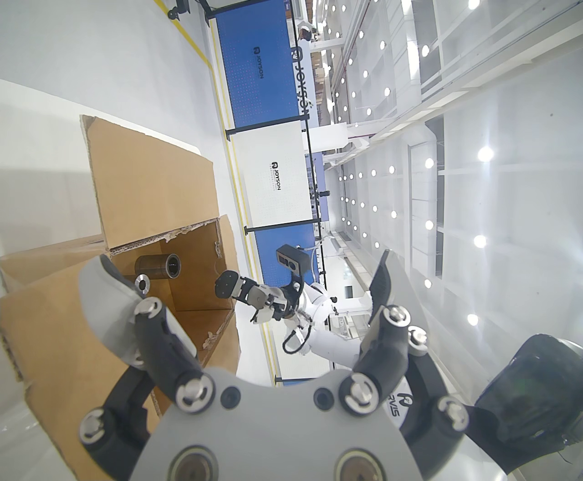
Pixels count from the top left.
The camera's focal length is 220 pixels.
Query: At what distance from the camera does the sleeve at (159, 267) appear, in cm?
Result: 43.1cm
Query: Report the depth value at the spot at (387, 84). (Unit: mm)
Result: 5020mm
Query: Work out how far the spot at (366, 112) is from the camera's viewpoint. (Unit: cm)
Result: 605.6cm
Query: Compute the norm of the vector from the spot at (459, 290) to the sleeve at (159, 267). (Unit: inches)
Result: 222.3in
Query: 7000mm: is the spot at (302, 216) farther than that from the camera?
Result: no
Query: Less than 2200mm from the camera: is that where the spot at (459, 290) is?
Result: no
